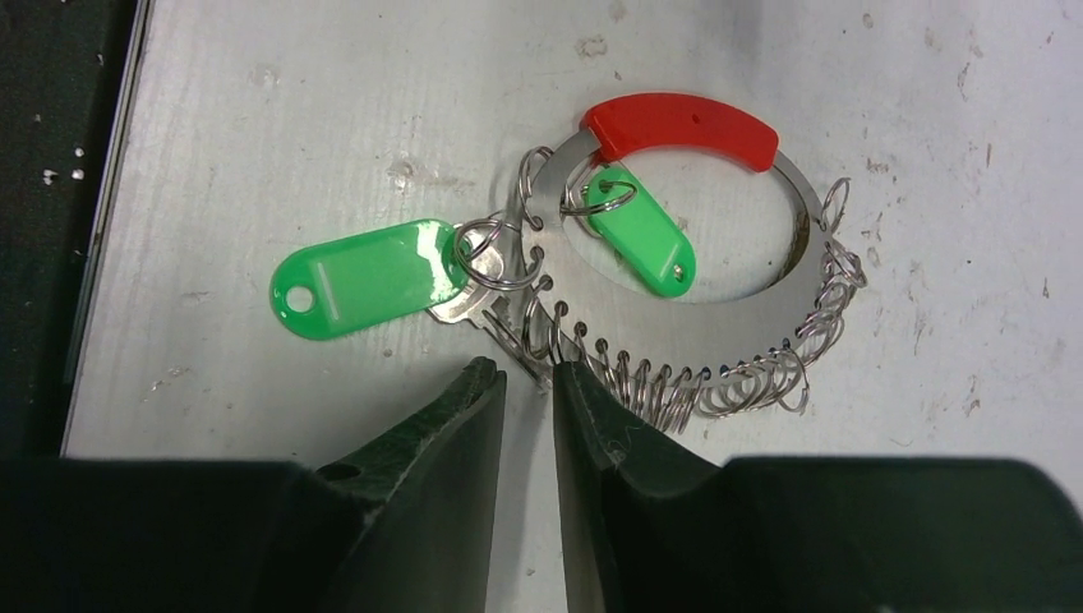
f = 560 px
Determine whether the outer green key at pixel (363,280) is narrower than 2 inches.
Yes.
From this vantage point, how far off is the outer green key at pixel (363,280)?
5.3 inches.
